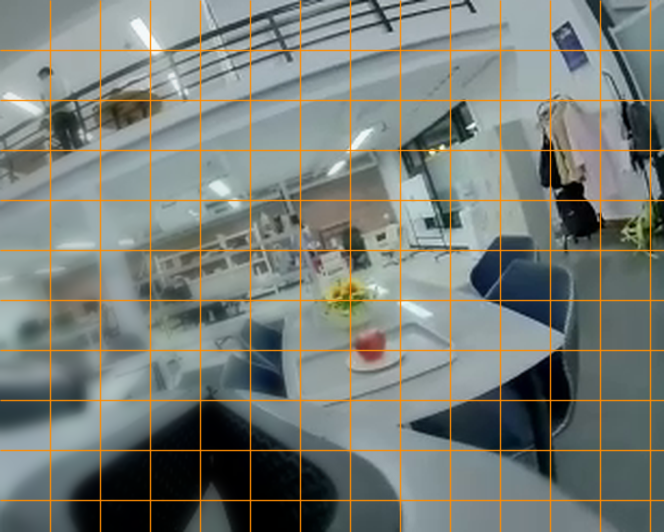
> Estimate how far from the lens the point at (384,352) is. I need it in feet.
2.9 feet
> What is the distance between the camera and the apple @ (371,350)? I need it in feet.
2.8 feet
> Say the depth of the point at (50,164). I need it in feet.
8.7 feet
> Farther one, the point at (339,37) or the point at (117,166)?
the point at (339,37)
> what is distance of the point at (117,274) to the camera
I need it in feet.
9.9 feet
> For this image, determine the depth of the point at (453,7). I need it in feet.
12.2 feet
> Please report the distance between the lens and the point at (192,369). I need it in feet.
12.7 feet
